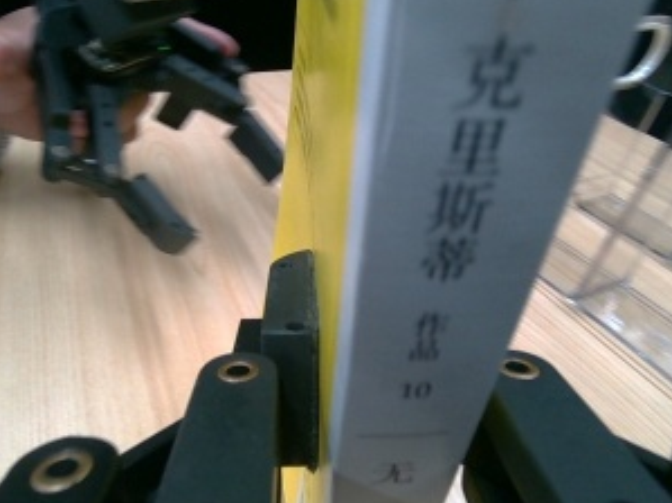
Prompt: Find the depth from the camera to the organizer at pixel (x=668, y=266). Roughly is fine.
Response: Around 0.33 metres

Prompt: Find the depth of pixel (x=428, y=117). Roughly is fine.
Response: Around 0.04 metres

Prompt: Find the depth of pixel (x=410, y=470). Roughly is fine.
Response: Around 0.07 metres

